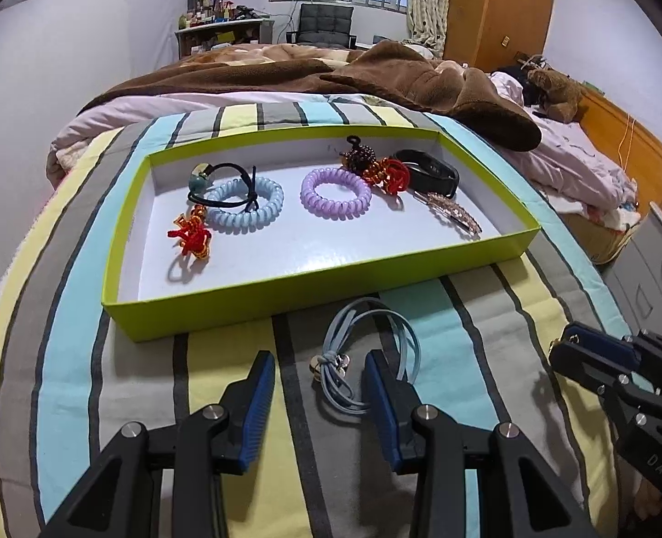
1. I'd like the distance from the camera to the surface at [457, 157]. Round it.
around 10in
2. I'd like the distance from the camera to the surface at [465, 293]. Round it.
around 6in
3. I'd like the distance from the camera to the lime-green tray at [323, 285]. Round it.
around 5in
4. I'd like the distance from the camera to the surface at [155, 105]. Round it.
around 17in
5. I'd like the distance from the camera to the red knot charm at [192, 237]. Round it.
around 6in
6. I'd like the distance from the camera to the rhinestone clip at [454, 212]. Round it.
around 8in
